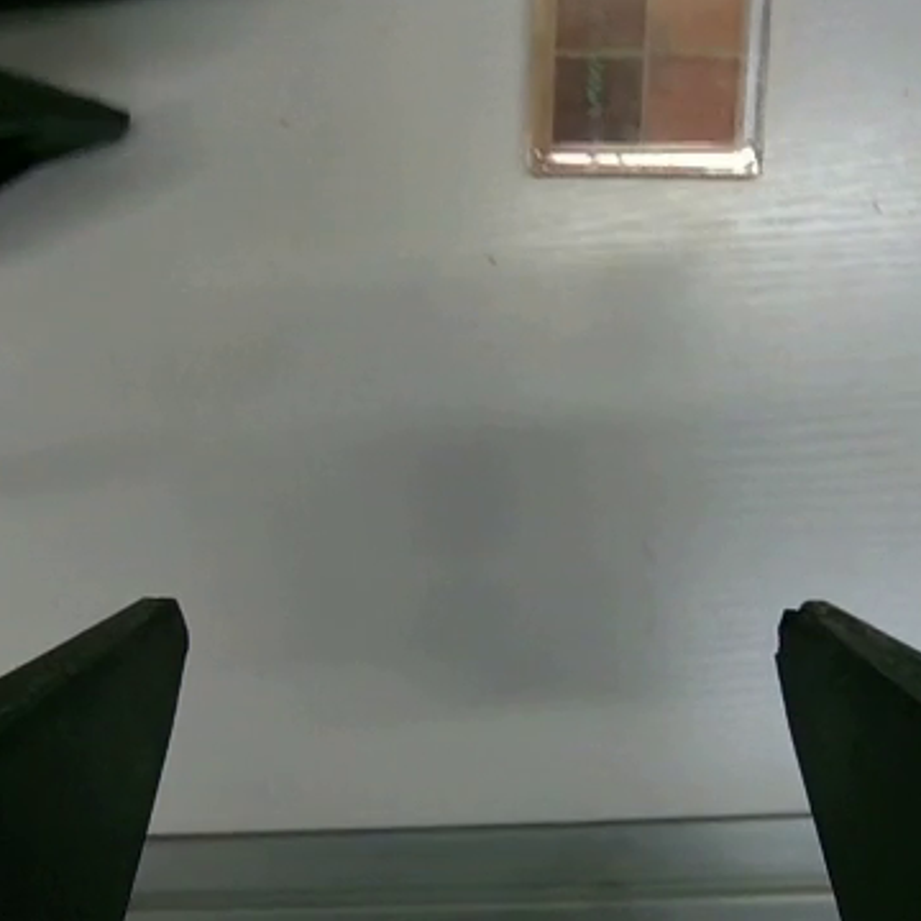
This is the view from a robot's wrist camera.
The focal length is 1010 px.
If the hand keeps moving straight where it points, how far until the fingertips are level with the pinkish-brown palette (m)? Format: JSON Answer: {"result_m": 0.198}
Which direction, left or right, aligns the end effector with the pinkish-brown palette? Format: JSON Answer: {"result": "right"}
